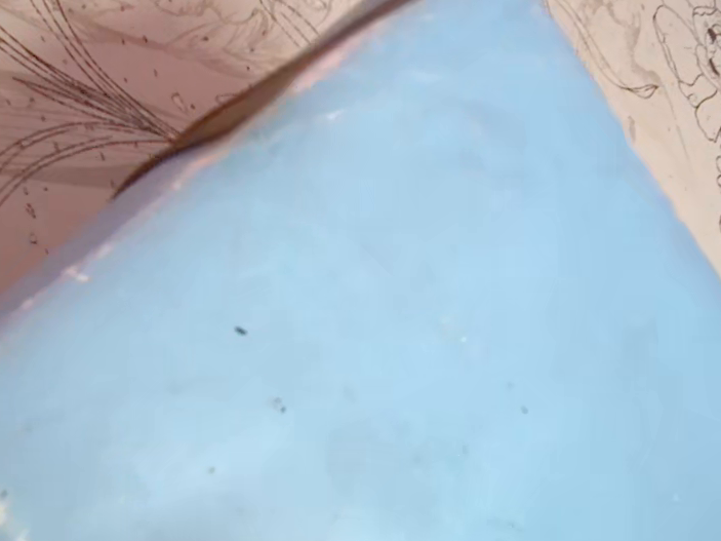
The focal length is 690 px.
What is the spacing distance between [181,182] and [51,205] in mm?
91

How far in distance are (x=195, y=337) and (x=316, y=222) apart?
2.6 centimetres

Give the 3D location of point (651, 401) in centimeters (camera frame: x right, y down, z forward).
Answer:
(5.3, 2.4, 13.7)

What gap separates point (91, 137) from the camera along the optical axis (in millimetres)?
180

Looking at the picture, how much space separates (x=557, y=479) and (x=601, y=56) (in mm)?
253

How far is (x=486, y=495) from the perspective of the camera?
108 millimetres

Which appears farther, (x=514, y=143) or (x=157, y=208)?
(x=514, y=143)

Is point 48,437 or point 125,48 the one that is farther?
point 125,48

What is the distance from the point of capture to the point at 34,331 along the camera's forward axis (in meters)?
0.078

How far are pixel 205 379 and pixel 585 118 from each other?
0.308 feet

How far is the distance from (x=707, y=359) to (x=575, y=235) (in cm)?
3.9

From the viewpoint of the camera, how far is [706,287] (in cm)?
15.4

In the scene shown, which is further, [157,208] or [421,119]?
[421,119]

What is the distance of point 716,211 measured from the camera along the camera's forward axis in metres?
0.345

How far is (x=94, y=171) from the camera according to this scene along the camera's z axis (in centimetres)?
17.7

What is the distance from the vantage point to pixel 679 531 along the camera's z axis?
0.132 meters

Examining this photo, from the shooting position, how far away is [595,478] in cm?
12.3

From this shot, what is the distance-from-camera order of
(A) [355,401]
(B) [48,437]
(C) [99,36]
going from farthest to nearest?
(C) [99,36], (A) [355,401], (B) [48,437]

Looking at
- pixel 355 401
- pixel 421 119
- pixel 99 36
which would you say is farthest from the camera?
pixel 99 36

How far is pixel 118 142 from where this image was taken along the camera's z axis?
7.25 inches

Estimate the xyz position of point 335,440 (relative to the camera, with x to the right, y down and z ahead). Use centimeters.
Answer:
(-0.4, 2.3, 9.6)

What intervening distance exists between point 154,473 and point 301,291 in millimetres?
32

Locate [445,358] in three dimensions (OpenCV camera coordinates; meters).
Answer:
(0.012, 0.014, 0.111)
